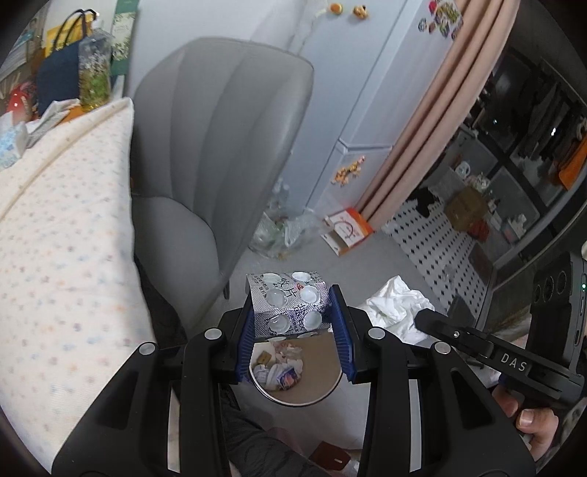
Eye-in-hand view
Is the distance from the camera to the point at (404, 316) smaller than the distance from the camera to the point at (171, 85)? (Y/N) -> Y
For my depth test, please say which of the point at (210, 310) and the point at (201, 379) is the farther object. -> That's the point at (210, 310).
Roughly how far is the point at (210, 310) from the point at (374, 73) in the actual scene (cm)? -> Just about 110.3 cm.
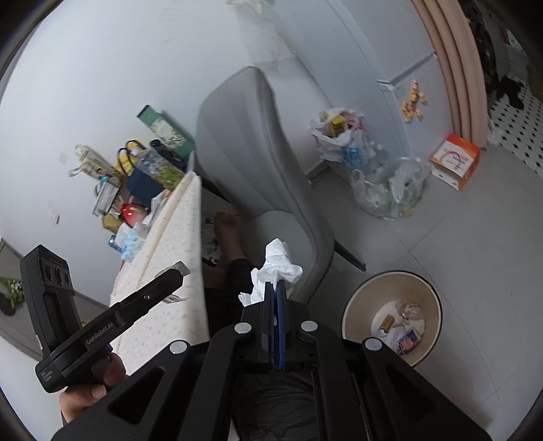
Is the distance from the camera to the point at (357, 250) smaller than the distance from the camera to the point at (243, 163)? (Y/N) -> N
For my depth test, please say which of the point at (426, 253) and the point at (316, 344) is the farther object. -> That's the point at (426, 253).
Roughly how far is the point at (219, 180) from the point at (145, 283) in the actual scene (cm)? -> Just about 43.9 cm.
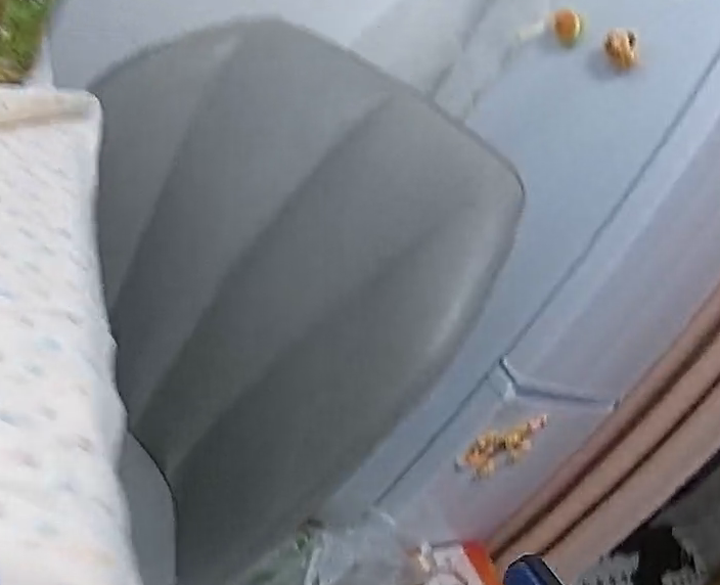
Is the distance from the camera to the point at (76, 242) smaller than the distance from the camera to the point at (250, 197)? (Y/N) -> Y
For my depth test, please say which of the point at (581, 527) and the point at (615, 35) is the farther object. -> That's the point at (581, 527).
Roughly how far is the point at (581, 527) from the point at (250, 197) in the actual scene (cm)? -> Just about 107.8 cm.
